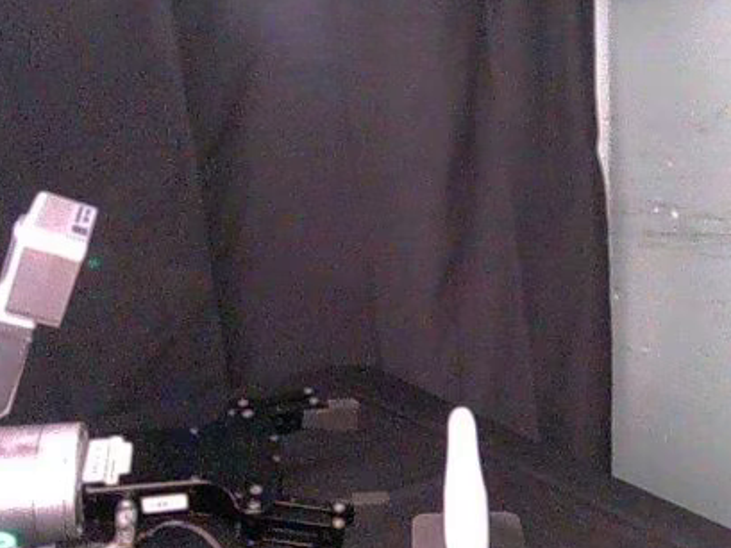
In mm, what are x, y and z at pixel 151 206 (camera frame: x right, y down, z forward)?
(-235, -75, 794)

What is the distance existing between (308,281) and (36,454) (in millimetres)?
545

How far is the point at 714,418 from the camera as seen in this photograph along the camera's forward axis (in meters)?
0.813

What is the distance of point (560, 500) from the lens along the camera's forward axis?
0.532 metres

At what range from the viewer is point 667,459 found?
87.9cm

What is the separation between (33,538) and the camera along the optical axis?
34.9 cm

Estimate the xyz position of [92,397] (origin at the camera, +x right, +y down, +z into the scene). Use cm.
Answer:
(-30.3, 13.8, 80.5)

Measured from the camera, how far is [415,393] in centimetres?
81.0

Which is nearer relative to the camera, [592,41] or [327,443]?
[327,443]

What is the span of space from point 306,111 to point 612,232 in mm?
423

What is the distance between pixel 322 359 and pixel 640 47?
552mm

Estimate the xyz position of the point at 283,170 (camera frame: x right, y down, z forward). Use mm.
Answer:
(-96, -122, 841)

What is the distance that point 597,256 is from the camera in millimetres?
879

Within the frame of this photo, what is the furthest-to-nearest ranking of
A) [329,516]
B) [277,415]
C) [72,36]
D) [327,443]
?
1. [72,36]
2. [327,443]
3. [277,415]
4. [329,516]

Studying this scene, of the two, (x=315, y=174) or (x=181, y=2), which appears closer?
(x=181, y=2)

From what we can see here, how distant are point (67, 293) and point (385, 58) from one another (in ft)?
2.056

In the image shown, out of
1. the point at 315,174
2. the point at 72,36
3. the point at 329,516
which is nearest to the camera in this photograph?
the point at 329,516

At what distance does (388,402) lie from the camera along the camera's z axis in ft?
2.572

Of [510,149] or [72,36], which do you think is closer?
[72,36]

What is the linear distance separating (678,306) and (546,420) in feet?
0.780

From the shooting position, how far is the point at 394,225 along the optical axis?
89.1 cm

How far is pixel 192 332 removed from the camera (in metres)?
0.840
